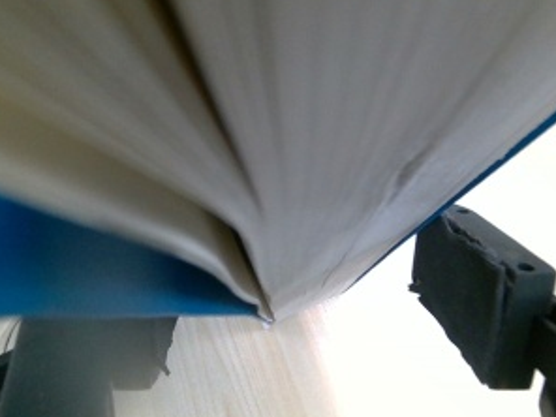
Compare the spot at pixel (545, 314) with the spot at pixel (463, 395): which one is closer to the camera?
The spot at pixel (545, 314).

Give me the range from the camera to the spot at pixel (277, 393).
224mm.

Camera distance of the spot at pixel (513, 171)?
247mm.

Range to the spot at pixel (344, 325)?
231mm.

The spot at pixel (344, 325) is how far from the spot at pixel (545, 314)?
168mm.

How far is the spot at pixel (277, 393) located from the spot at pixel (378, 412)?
54mm.

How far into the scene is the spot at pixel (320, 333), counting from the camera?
231mm.

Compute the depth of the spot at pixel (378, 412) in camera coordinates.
217mm.

